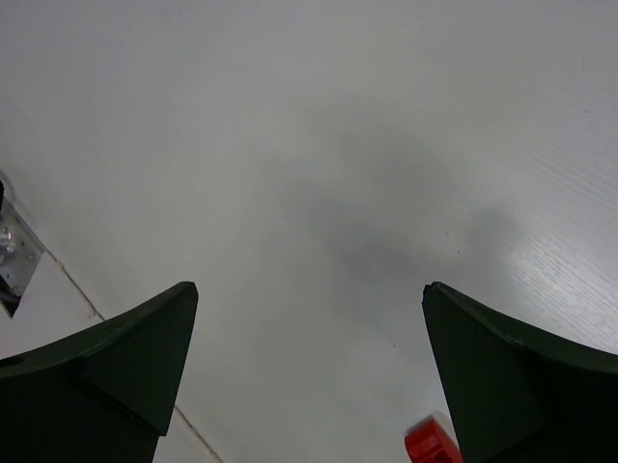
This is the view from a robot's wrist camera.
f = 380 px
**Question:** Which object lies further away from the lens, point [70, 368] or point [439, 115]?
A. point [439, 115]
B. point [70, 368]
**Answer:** A

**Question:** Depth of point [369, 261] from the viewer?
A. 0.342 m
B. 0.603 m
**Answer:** A

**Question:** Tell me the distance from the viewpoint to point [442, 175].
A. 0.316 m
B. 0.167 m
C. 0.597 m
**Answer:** A

